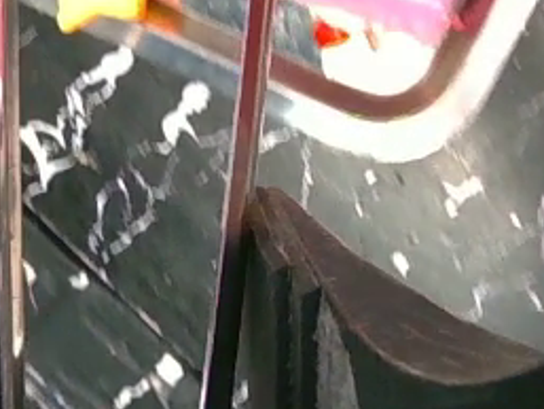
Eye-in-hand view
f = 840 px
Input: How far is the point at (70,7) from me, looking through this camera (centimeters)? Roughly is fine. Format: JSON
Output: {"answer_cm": 29}
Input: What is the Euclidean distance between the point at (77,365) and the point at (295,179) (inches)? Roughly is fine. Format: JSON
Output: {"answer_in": 5}
